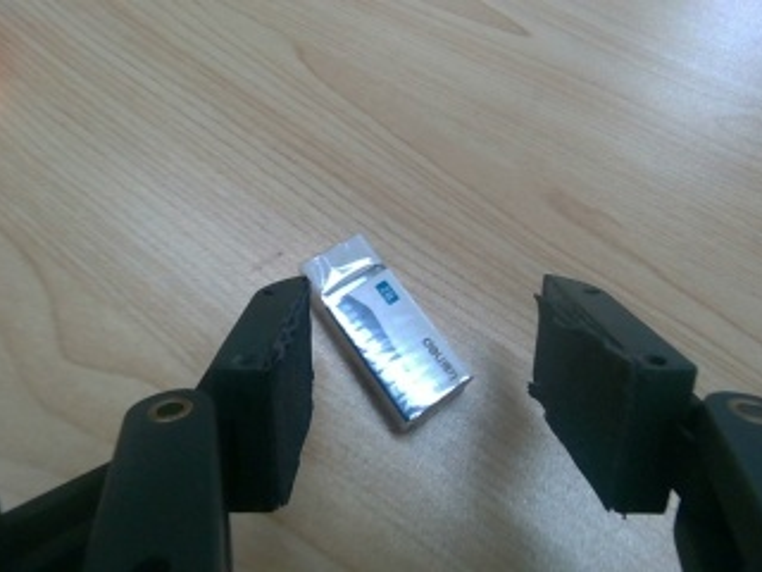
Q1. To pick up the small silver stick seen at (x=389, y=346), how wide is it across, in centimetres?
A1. 1.7

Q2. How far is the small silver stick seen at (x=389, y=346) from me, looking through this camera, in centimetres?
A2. 11.1

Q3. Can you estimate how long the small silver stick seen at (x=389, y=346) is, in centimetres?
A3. 4.2

